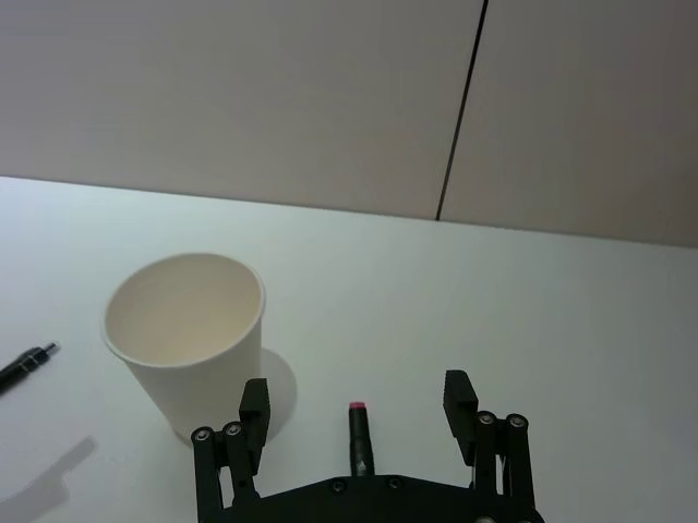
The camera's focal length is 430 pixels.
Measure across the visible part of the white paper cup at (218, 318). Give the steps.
Actual size ≈ 8.6 cm
Opposite edges: (139, 382), (262, 284)
Apparent size = √((262 - 139)² + (382 - 284)²) = 157 px
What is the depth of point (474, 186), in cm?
46.6
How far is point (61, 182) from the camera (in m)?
0.537
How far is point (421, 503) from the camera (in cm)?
10.7
